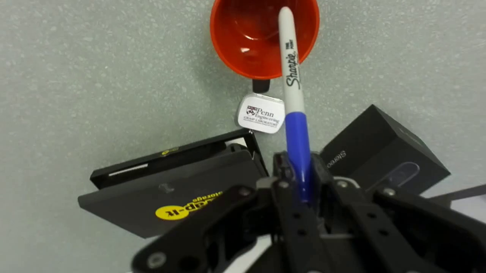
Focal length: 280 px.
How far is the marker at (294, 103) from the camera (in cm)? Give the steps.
True size ≈ 1.2 cm
Opposite edges: (284, 105), (303, 103)
Apparent size = √((303 − 284)² + (105 − 103)²) = 19 px
Distance from the camera = focal length × true size ÷ apparent size = 280 × 1.2 ÷ 19 = 17.7 cm
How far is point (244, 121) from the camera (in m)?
0.362
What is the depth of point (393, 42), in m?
0.317
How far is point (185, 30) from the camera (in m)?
0.310
